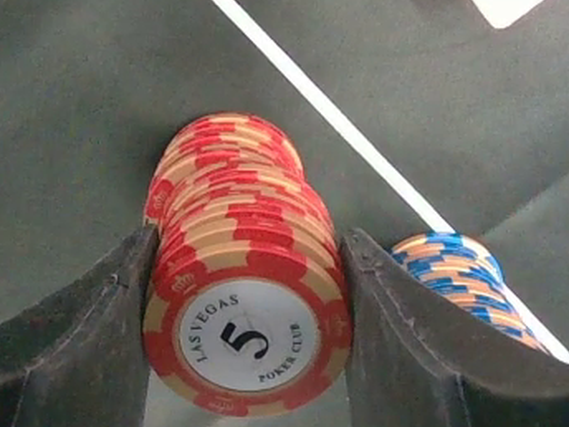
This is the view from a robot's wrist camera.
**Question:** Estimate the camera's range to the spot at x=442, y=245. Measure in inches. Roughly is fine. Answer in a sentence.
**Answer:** Looking through the camera, the spot at x=442, y=245 is about 7 inches away.

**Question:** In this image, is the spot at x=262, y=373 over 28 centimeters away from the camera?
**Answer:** No.

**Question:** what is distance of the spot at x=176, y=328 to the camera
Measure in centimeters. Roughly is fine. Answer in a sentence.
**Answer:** Measured from the camera, the spot at x=176, y=328 is 12 centimeters away.

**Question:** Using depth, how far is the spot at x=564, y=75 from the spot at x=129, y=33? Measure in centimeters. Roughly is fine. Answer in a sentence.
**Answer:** The real-world distance between the spot at x=564, y=75 and the spot at x=129, y=33 is approximately 11 centimeters.

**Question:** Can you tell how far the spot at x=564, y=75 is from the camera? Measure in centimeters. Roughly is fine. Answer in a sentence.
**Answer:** The spot at x=564, y=75 lies at roughly 17 centimeters from the camera.

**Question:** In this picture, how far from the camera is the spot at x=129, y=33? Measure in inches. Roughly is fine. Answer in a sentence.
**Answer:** The spot at x=129, y=33 has a depth from the camera of 6 inches.

